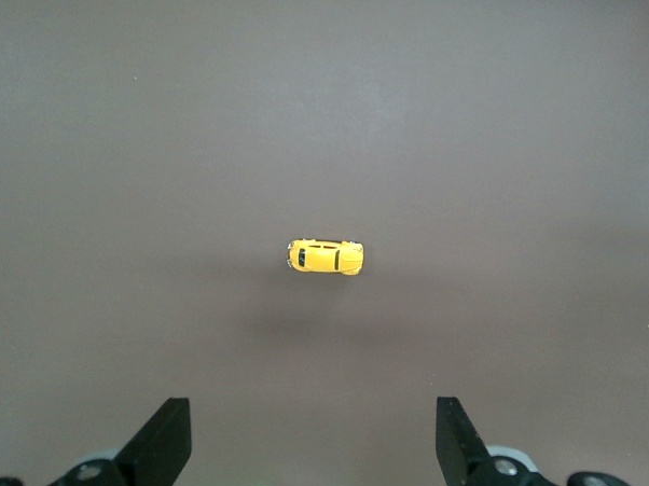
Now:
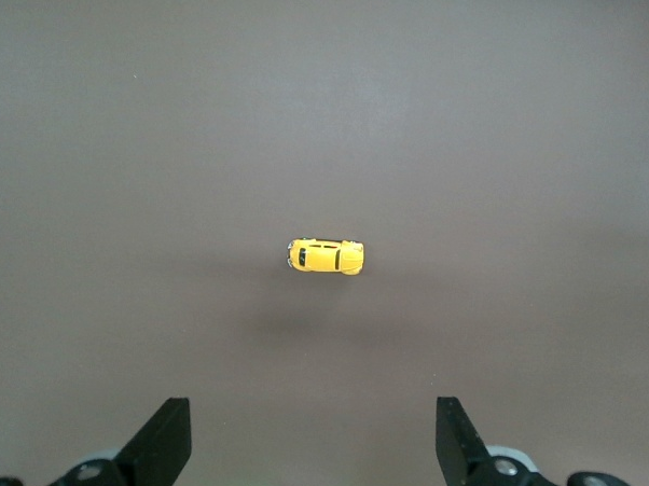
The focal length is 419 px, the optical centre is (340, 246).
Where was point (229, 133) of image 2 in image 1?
[228, 133]
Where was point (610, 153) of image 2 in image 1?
[609, 153]
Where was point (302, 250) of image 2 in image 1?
[301, 250]
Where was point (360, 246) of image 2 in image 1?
[359, 246]
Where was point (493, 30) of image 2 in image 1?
[491, 31]
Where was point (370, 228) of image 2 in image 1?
[369, 229]
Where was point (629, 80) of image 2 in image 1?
[627, 80]
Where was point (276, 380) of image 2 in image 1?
[276, 381]
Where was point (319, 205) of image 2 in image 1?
[319, 205]
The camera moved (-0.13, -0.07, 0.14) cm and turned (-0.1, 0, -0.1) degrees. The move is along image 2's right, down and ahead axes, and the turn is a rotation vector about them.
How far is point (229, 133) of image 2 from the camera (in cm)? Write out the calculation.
Same point in image 1: (228, 133)
Lens distortion: small
Without the rotation = (228, 133) rotated by (0.1, 0, 0.1) degrees = (228, 132)
Disparity in x = 228 - 229 = -1 px, too small to triangulate
Estimated depth ≈ 58.8 cm
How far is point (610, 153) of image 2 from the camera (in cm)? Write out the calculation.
Same point in image 1: (609, 153)
Lens distortion: small
Without the rotation = (609, 153) rotated by (0.1, 0, 0.1) degrees = (609, 153)
Disparity in x = 609 - 610 = -1 px, too small to triangulate
Estimated depth ≈ 59.4 cm
